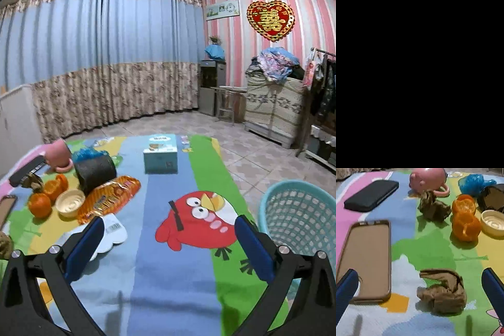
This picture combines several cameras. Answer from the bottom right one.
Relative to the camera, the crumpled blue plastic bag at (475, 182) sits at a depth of 29.6 centimetres.
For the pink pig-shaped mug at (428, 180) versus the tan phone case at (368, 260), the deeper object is the pink pig-shaped mug.
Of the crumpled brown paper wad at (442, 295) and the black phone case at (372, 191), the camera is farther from the black phone case.
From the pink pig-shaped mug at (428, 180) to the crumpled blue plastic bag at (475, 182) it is 10.8 centimetres.
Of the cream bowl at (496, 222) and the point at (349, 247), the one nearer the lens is the point at (349, 247).
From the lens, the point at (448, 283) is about 13.7 centimetres away.
